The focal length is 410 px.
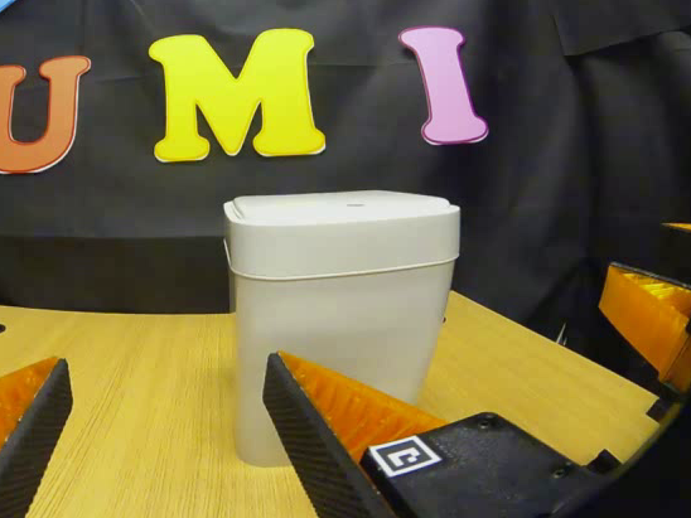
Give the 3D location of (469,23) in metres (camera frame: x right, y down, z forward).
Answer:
(0.364, -0.576, 0.786)

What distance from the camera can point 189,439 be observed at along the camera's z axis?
1.197 ft

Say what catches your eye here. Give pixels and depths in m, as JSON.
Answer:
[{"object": "bin", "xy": [338, 306], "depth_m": 0.295}, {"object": "counter", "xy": [149, 478], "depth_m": 0.294}]

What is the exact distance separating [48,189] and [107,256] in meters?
0.198

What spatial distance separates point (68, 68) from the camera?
57.4 cm

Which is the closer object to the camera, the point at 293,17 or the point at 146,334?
the point at 146,334

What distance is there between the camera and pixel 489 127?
0.844 m

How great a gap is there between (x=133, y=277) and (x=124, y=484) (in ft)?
1.690

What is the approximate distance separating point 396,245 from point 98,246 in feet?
2.019

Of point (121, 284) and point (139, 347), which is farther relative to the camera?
point (121, 284)

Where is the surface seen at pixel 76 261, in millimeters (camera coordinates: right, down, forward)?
(-508, 20, 649)

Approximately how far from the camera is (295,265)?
0.276m

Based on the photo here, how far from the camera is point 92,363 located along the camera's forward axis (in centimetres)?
47.3

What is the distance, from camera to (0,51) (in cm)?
50.2

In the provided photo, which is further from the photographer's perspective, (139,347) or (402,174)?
(402,174)

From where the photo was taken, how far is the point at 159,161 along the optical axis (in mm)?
677

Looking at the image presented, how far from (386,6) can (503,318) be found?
2.549ft

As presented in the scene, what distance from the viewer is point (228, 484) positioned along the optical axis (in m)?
0.310
